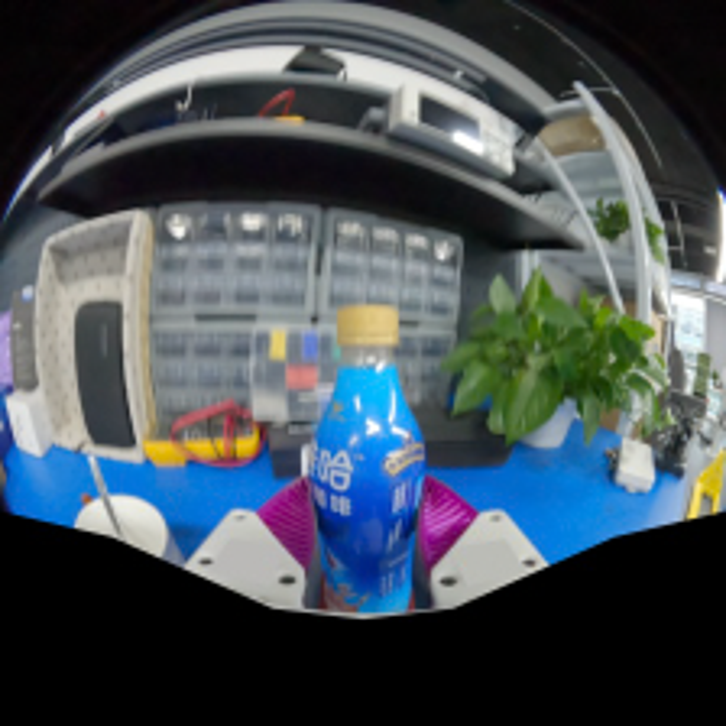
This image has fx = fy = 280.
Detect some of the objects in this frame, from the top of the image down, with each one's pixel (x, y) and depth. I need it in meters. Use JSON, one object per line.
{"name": "clear plastic drawer cabinet", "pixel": [209, 257], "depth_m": 0.361}
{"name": "clear plastic drawer cabinet", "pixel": [367, 260], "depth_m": 0.457}
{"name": "green potted plant", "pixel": [539, 358], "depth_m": 0.324}
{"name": "clear plastic drawer cabinet", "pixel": [196, 367], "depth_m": 0.391}

